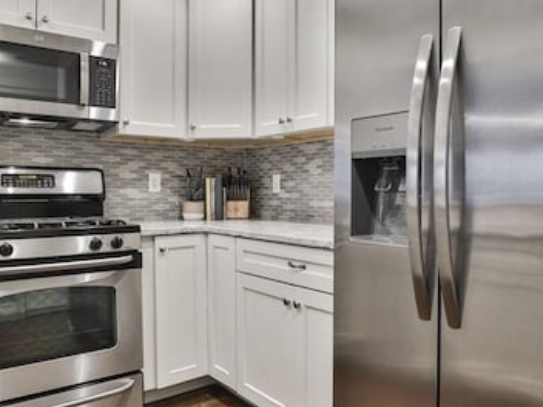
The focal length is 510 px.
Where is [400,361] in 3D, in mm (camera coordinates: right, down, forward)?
(342, 419, 1338)

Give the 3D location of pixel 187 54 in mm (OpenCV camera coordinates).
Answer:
(-480, -858, 2981)

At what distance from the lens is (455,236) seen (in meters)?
1.17

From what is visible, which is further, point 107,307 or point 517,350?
point 107,307

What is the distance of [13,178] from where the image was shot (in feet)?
8.61

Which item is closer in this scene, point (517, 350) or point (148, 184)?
point (517, 350)

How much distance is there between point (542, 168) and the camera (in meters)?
1.01

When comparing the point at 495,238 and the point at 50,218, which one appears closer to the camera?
the point at 495,238

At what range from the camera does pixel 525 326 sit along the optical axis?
1.05 metres

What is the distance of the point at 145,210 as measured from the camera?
3158 millimetres

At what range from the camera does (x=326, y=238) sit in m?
1.97

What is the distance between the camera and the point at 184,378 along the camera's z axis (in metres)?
2.65

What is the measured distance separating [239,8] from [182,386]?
2.11 meters

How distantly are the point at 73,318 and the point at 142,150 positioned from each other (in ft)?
3.83

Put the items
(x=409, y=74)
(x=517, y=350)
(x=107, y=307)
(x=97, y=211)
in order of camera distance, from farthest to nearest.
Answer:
1. (x=97, y=211)
2. (x=107, y=307)
3. (x=409, y=74)
4. (x=517, y=350)

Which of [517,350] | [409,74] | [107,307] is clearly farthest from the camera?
[107,307]

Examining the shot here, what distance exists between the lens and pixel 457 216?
3.81 ft

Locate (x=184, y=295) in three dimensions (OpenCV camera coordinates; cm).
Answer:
(-44, 47, 264)

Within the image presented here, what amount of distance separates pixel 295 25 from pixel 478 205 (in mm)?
1758

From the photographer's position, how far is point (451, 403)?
1.20m

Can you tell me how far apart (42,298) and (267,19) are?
5.89 ft

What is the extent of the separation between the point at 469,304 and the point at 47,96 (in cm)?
218

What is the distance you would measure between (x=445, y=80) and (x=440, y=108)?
0.07m
